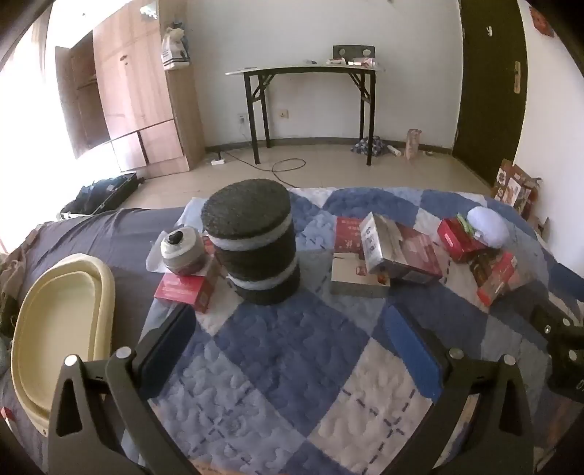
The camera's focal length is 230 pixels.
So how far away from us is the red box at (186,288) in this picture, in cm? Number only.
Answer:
21.8
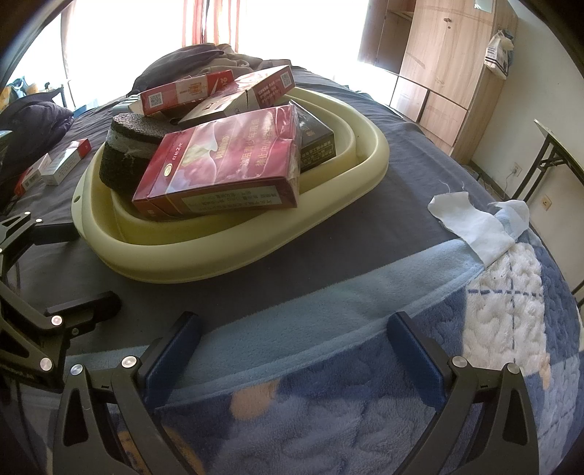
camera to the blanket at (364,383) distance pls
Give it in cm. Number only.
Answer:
10.3
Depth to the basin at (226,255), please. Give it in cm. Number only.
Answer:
10.1
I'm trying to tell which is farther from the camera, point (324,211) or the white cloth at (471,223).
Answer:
white cloth at (471,223)
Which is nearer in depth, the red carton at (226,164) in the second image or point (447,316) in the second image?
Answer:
red carton at (226,164) in the second image
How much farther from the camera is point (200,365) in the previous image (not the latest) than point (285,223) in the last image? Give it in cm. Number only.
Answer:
7.4
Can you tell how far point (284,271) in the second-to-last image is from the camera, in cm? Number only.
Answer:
20.1
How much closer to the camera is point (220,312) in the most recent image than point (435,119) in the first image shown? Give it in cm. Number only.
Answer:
144.4
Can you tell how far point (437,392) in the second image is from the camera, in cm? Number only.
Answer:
6.0
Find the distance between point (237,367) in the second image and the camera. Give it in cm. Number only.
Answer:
10.6
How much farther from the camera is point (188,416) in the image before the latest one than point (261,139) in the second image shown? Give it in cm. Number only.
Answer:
4.2
